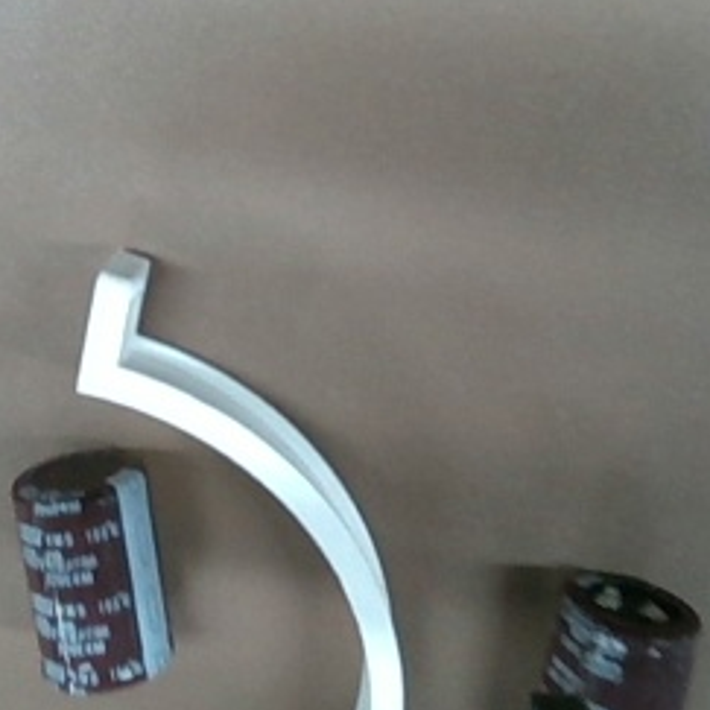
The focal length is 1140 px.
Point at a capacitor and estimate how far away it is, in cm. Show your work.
Pixel: (86, 515)
Opposite edges: (73, 453), (113, 689)
Apparent size = √((113 - 73)² + (689 - 453)²) = 239 px
True size ≈ 5.2 cm
Depth = focal length × true size / apparent size = 1140 × 5.2 / 239 = 24.8 cm
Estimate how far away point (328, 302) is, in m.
0.251
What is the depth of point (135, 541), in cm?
24.1
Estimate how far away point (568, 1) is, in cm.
23.4
